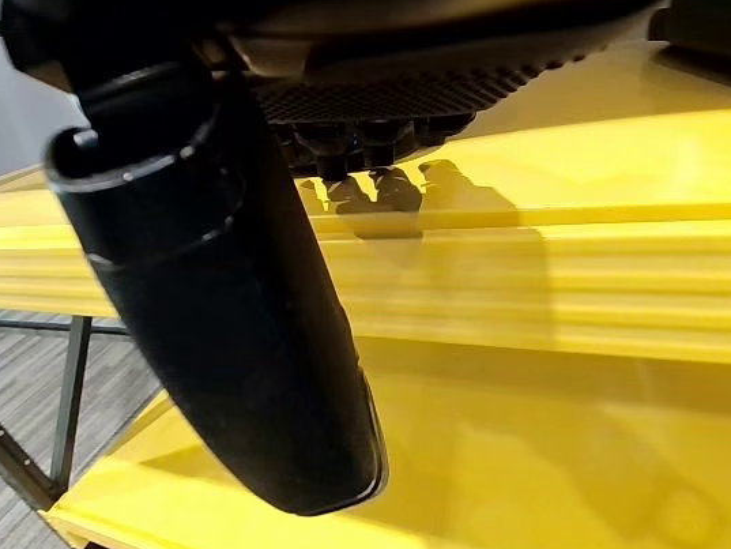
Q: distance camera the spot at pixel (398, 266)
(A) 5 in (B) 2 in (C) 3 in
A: (A) 5 in
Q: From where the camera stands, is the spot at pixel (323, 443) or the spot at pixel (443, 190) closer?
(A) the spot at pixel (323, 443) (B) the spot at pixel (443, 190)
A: (A) the spot at pixel (323, 443)
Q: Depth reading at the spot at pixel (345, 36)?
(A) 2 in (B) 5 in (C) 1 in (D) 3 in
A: (A) 2 in
